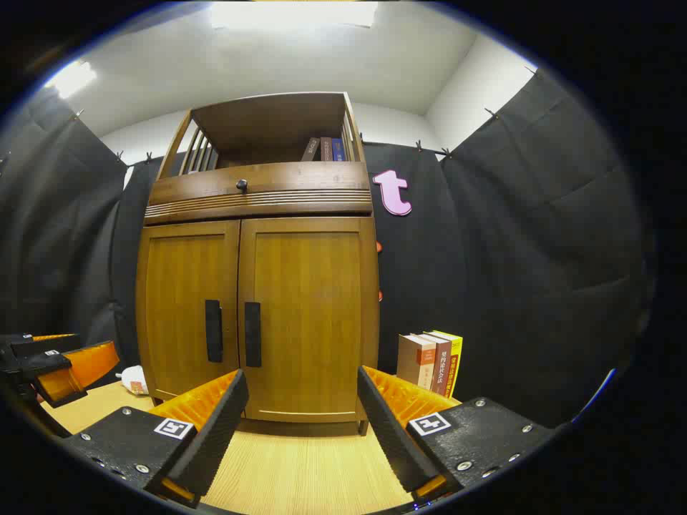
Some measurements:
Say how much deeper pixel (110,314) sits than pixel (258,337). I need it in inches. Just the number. 11.1
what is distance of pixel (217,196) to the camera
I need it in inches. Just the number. 18.7
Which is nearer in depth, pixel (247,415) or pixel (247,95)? pixel (247,415)
